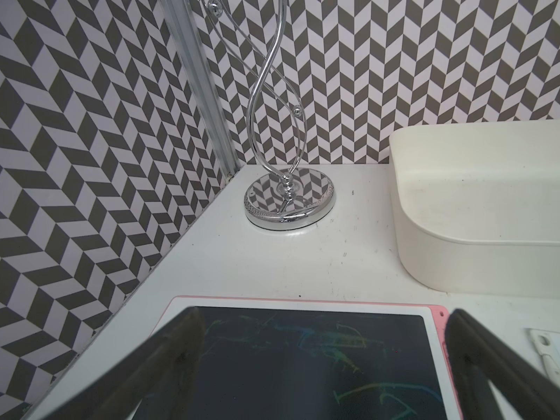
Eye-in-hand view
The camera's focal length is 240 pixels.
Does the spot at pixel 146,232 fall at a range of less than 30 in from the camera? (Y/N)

Y

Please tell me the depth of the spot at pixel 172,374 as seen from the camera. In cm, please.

8.6 cm or so.

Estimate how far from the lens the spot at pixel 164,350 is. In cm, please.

Estimated at 7.6 cm.

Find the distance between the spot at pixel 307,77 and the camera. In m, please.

It's about 0.439 m away.

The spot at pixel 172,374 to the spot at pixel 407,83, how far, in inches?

About 19.2 in, straight-line.

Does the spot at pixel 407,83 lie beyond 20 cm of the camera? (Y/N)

Y

